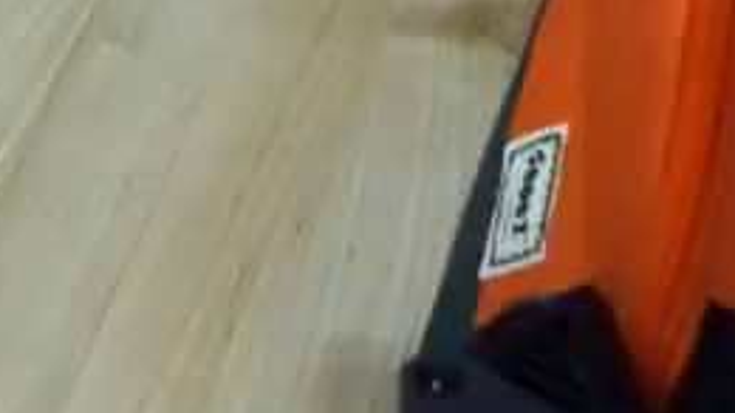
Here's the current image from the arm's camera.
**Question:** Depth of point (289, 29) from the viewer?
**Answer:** Around 324 mm

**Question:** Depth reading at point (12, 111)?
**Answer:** Around 309 mm

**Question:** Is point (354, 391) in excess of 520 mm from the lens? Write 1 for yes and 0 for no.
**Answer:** 0

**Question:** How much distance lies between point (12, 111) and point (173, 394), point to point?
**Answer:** Around 106 mm

